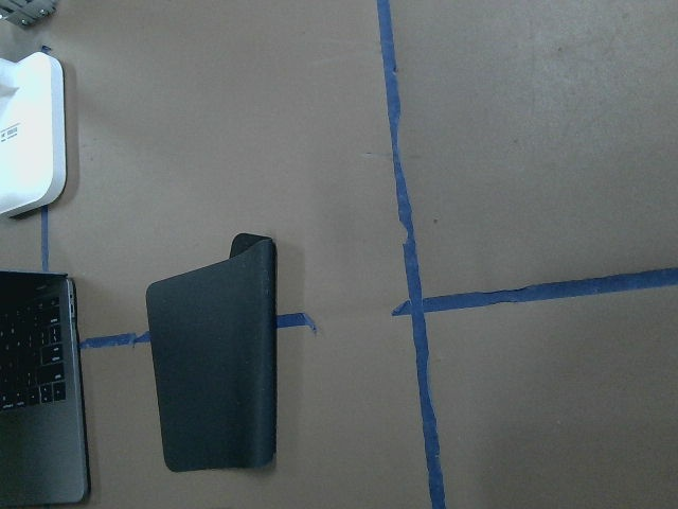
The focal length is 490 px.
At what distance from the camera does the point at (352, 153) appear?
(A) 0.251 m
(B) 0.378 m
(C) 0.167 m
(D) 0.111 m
B
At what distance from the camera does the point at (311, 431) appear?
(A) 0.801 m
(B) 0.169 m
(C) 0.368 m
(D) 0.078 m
C
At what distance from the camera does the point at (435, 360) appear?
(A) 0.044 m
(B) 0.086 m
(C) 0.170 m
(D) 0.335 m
D
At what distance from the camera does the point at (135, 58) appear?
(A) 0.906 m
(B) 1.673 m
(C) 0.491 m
C
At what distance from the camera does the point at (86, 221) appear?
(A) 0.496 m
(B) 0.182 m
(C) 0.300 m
A
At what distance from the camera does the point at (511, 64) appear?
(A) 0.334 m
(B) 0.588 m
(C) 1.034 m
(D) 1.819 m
A
